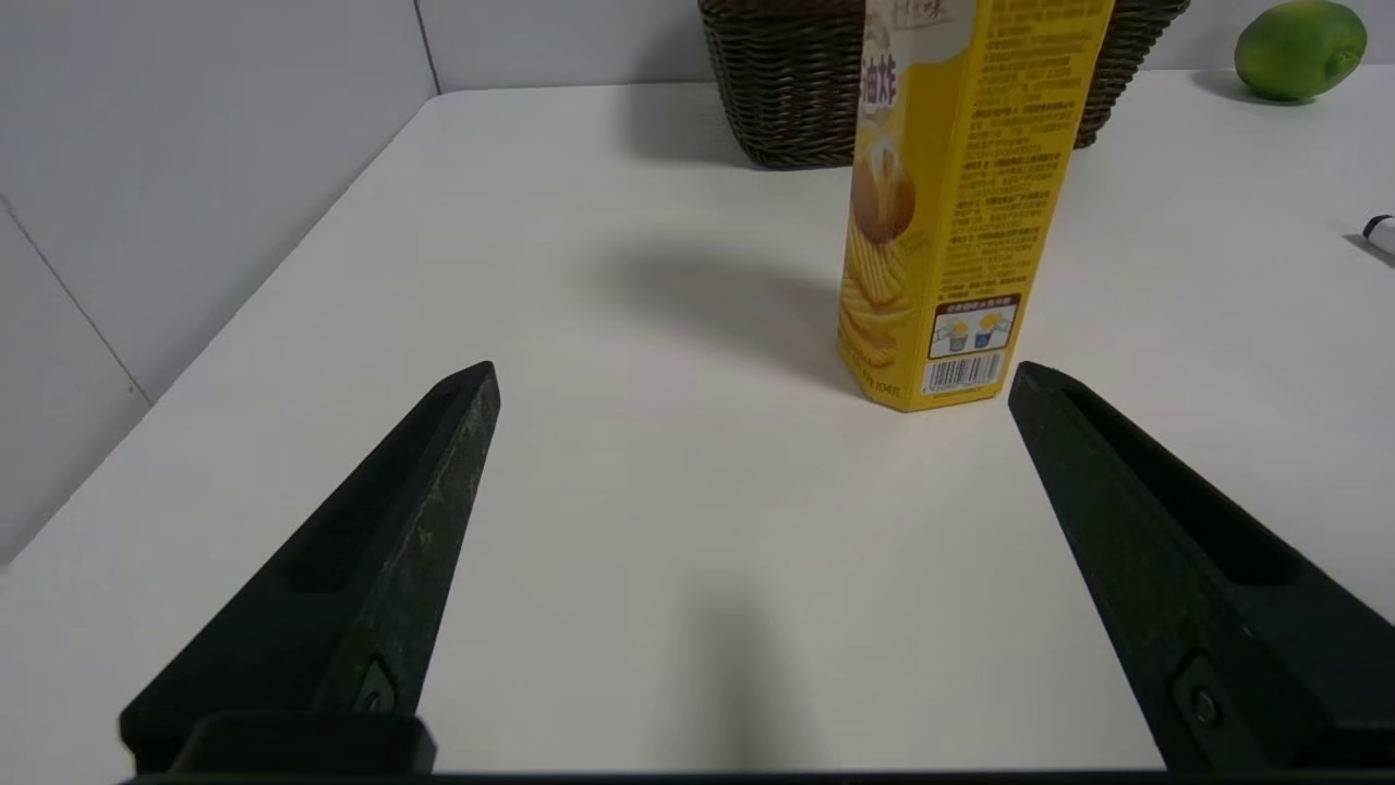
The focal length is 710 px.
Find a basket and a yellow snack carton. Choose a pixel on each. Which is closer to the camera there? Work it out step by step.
Basket: pixel (781, 41), depth ~ 38.8 cm
Yellow snack carton: pixel (975, 63), depth ~ 19.4 cm
Comparison: 19.4 < 38.8
Closer: yellow snack carton
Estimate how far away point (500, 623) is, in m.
0.219
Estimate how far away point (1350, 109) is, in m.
0.488
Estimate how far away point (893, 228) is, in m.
0.236
